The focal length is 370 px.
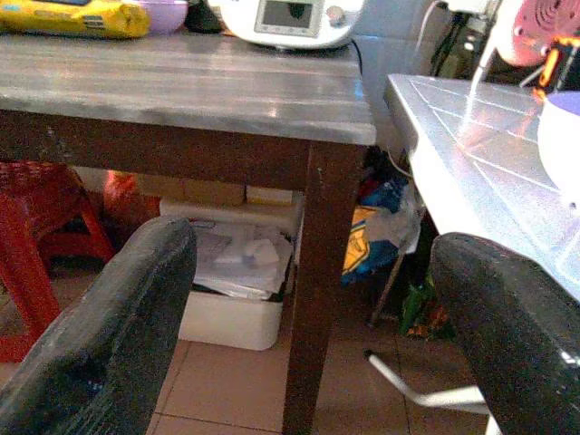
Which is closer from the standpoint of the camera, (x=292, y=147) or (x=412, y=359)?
(x=292, y=147)

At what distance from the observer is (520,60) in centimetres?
55.9

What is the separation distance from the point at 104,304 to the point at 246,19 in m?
0.712

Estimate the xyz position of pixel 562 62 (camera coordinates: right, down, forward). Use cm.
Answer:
(37.1, -21.4, 51.1)

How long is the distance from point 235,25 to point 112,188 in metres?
0.587

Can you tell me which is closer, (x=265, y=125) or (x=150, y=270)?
(x=150, y=270)

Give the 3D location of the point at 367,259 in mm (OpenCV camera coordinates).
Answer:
(150, 89, 762)

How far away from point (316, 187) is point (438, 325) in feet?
2.213

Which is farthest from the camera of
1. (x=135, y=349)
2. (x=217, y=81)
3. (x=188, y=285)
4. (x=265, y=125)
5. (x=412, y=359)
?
(x=412, y=359)

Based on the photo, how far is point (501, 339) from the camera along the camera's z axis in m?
0.072

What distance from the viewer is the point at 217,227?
36.85 inches

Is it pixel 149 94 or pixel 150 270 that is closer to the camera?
pixel 150 270

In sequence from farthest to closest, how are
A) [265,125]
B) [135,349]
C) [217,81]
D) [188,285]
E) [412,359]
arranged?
[412,359], [217,81], [265,125], [188,285], [135,349]

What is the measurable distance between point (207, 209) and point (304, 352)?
49.8 cm

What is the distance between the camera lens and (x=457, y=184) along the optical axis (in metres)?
0.286

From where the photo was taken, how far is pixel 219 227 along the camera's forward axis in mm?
933

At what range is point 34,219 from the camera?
2.282ft

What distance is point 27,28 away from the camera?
0.651 meters

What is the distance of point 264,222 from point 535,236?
0.756 metres

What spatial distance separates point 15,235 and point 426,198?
0.719 metres

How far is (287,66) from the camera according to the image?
0.586 metres

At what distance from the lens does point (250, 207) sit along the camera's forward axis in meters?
0.974

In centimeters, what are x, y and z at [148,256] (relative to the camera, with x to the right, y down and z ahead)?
(-3.0, 0.8, 7.5)
